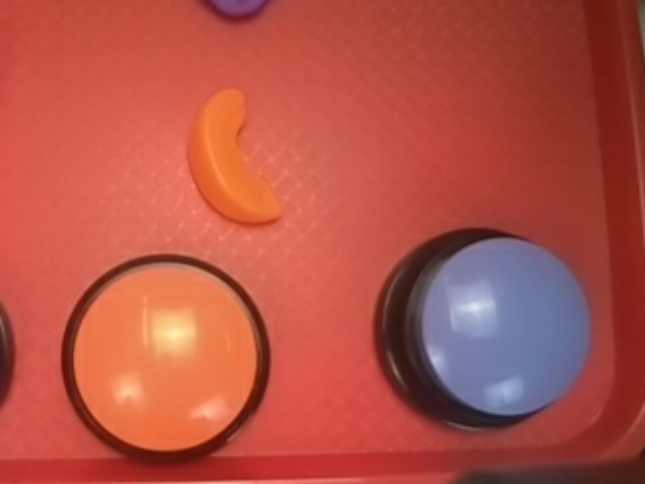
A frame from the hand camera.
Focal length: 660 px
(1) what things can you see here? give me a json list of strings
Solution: ["orange button", "blue button", "curved orange piece", "purple object at the top edge", "black edge of something on the left", "red tray"]
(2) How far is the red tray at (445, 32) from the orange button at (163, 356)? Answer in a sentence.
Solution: distance from the red tray at (445, 32) to the orange button at (163, 356) is roughly 8.0 in
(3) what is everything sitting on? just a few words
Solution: a textured red tray
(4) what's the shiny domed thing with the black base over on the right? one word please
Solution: button
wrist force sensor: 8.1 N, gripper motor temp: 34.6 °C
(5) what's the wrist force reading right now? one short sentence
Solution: the wrist force sensor reads 8.1 N.
